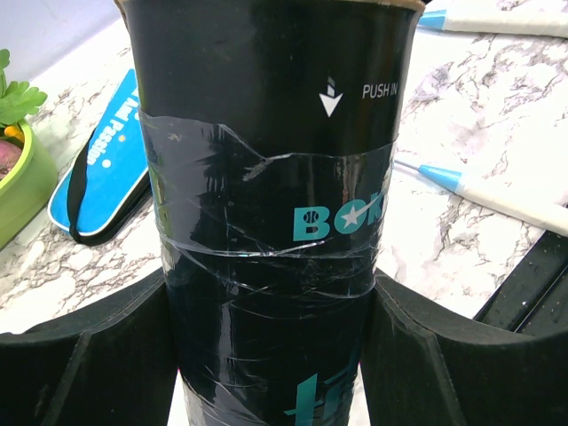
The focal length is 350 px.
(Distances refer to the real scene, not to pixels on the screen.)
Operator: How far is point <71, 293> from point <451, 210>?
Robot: 0.446 metres.
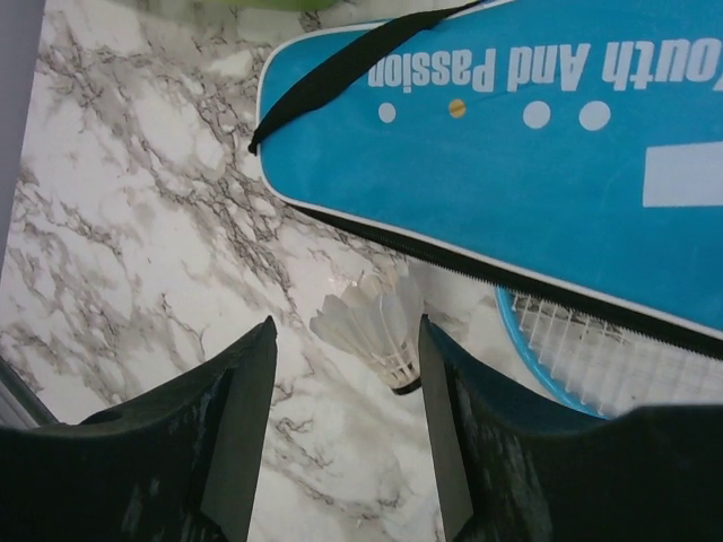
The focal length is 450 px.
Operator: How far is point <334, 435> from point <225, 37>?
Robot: 0.295 metres.
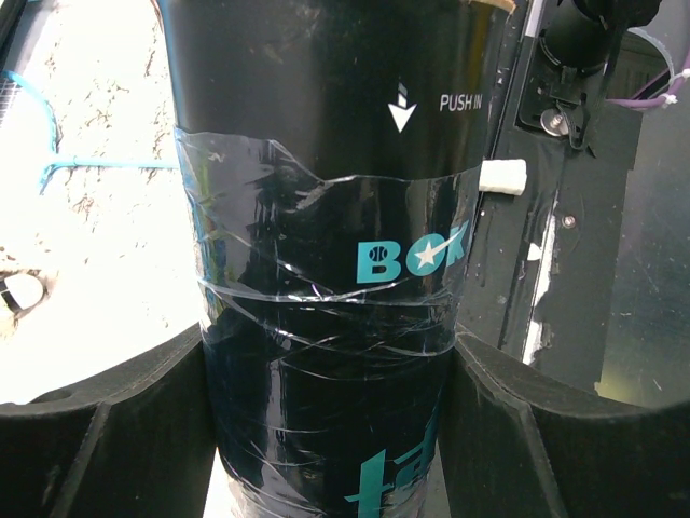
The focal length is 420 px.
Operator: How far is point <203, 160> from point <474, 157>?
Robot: 0.048 metres.
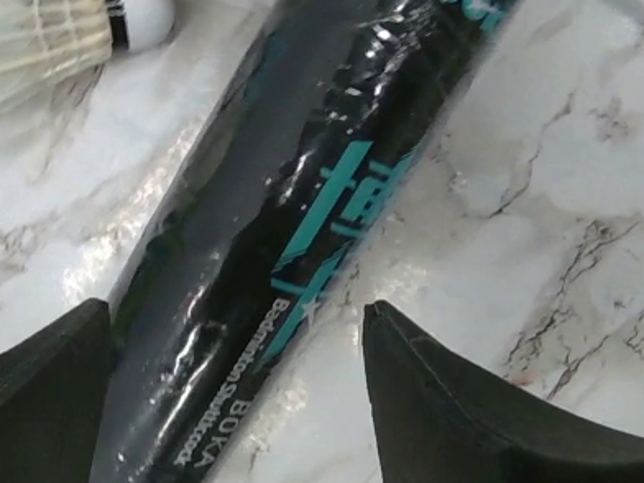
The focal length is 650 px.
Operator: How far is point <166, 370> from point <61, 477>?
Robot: 0.082 metres.
